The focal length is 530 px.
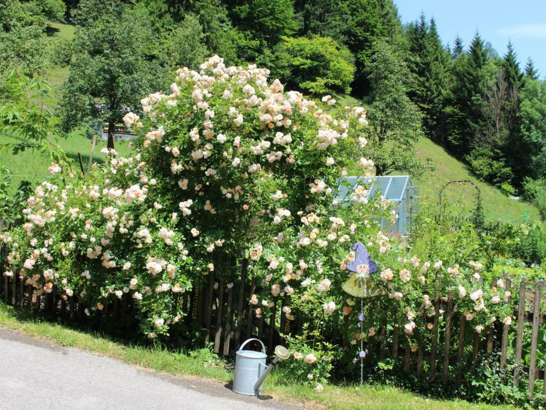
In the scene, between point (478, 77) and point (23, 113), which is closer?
point (23, 113)

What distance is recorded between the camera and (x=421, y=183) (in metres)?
34.3

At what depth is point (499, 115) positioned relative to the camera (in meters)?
56.2

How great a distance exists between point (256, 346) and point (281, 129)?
2432mm

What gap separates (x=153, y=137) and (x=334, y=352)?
2908 millimetres

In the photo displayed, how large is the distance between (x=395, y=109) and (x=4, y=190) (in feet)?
73.1

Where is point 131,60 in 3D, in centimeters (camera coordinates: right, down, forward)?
(-685, -701, 2596)

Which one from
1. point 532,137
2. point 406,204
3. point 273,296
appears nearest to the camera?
point 273,296

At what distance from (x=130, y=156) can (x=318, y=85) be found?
115 ft

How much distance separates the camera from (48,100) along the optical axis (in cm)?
835

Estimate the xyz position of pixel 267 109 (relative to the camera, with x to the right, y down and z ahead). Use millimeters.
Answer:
(-55, -987, 5551)

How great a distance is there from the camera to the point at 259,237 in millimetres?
6016

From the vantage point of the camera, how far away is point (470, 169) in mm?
52849

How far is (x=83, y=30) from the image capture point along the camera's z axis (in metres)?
28.3

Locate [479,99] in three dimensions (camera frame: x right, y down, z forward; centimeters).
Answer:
(2196, -1118, 5685)

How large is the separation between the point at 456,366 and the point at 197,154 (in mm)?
3275

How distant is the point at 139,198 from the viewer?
18.0 ft

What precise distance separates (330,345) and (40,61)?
86.4 ft

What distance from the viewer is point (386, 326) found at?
5.15 m

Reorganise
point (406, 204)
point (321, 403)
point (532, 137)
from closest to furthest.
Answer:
point (321, 403), point (406, 204), point (532, 137)

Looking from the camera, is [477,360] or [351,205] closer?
[477,360]

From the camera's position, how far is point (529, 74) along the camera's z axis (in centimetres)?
6165
